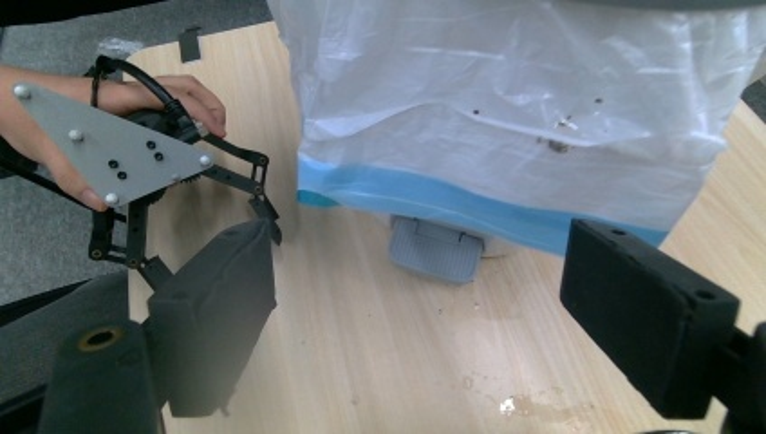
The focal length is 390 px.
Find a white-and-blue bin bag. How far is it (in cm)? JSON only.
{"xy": [504, 116], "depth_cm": 13.0}
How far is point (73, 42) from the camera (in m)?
1.339
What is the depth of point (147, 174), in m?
0.224
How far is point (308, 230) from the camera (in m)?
0.334
